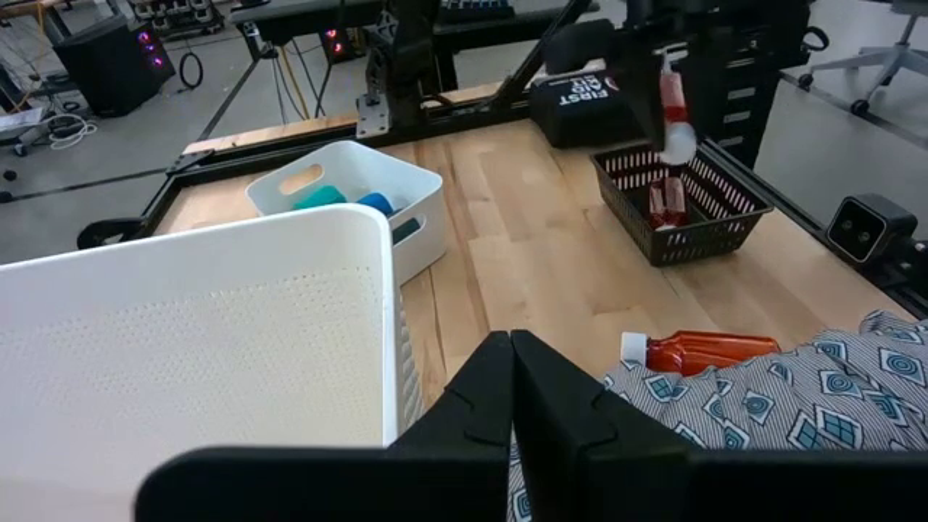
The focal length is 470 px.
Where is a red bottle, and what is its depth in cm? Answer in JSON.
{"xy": [682, 354], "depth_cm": 33.7}
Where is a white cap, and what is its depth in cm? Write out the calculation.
Position in the image: (682, 144)
Edge pixels: (675, 164), (685, 122)
Apparent size = sqrt((685 - 675)^2 + (164 - 122)^2) = 43 px
Real size: about 3.3 cm
Depth = focal length * real size / apparent size = 470 * 3.3 / 43 = 36.1 cm
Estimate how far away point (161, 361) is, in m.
0.201
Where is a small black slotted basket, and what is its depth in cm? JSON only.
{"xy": [727, 229], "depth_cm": 42.2}
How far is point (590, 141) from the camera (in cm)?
63.8
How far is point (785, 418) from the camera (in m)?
0.241
